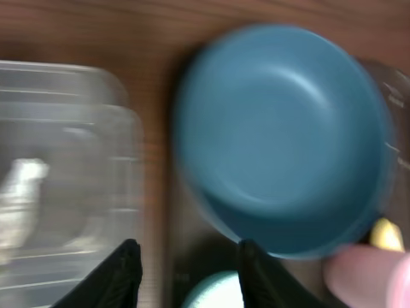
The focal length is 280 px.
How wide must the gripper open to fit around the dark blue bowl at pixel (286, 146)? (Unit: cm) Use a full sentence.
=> In reality, the dark blue bowl at pixel (286, 146) is 20.2 centimetres wide.
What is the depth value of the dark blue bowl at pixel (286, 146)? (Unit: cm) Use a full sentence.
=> The distance between the lens and the dark blue bowl at pixel (286, 146) is 29.1 centimetres.
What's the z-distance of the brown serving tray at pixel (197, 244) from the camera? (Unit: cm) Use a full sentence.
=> The camera sees the brown serving tray at pixel (197, 244) at a depth of 26.1 centimetres.
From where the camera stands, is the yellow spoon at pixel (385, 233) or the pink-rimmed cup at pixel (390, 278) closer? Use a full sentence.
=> Between the yellow spoon at pixel (385, 233) and the pink-rimmed cup at pixel (390, 278), the one more in the foreground is the pink-rimmed cup.
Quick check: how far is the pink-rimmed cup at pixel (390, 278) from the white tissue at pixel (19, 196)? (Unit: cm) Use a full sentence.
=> The 3D distance between the pink-rimmed cup at pixel (390, 278) and the white tissue at pixel (19, 196) comes to 28.6 centimetres.
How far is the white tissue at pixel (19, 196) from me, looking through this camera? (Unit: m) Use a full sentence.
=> From the lens, the white tissue at pixel (19, 196) is about 0.203 metres away.
